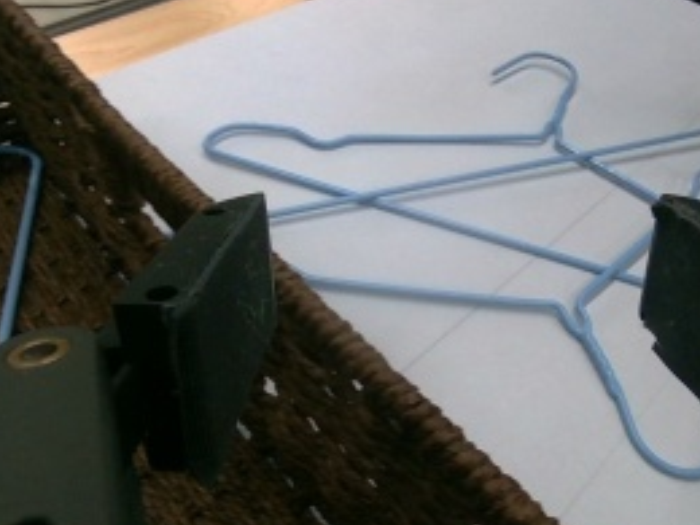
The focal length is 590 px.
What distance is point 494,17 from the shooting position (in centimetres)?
48.6

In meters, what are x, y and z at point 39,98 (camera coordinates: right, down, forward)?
(-0.128, -0.068, 0.263)

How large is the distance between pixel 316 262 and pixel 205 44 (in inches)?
8.83

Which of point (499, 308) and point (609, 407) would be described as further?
point (499, 308)

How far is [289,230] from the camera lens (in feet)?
1.068

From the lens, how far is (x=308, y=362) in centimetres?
16.5

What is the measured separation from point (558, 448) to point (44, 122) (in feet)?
0.881

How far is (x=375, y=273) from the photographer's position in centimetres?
30.6

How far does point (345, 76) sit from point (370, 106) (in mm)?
38

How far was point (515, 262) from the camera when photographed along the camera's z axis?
31.1 centimetres

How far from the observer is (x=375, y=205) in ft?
1.107

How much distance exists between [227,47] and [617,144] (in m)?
0.286

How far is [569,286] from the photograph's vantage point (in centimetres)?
30.0

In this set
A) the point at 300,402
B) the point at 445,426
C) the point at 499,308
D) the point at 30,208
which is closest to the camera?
the point at 445,426

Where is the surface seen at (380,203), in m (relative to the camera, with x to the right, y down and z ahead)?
(0.019, -0.034, 0.339)

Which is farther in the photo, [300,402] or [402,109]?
[402,109]

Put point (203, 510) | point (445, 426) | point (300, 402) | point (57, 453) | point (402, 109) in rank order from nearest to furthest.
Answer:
1. point (57, 453)
2. point (445, 426)
3. point (300, 402)
4. point (203, 510)
5. point (402, 109)

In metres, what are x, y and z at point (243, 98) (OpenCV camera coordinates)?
(-0.069, -0.108, 0.402)

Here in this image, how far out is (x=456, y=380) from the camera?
10.40 inches

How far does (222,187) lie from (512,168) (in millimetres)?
175

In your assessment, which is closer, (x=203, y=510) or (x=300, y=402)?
(x=300, y=402)

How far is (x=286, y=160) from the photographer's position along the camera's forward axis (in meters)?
0.363

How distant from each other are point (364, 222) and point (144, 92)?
0.597ft
